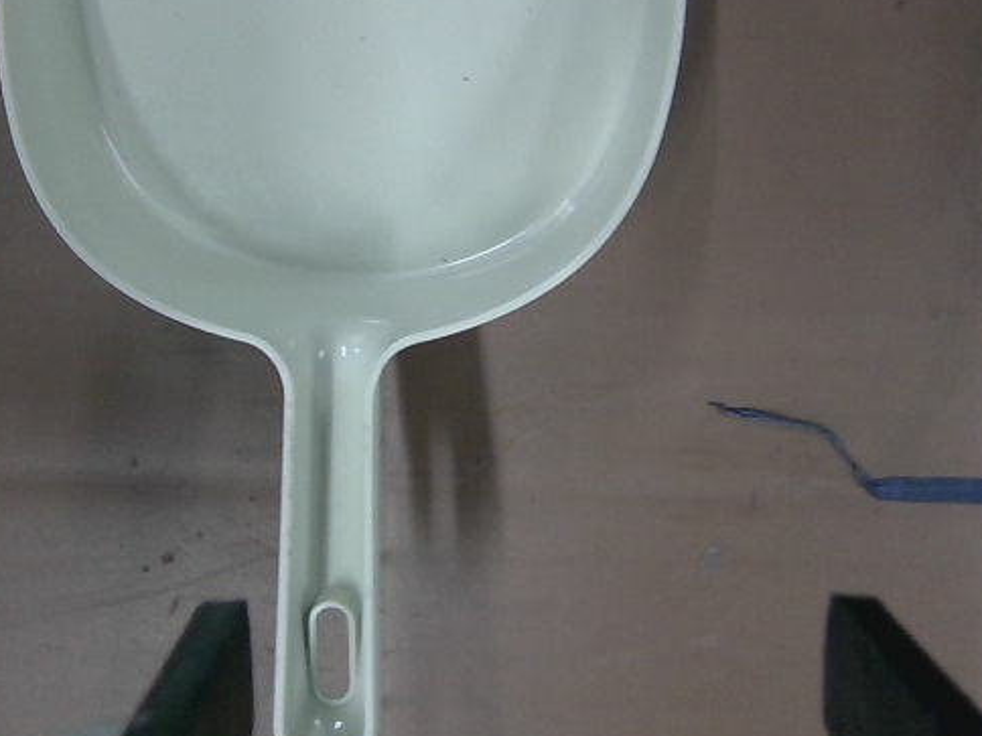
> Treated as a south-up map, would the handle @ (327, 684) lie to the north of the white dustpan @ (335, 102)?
Yes.
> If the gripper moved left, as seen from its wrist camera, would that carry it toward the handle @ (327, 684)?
Yes.
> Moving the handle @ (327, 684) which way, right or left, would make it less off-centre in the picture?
Right.
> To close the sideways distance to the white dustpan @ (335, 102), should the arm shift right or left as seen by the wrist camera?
Left.
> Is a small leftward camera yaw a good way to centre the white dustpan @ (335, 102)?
Yes.
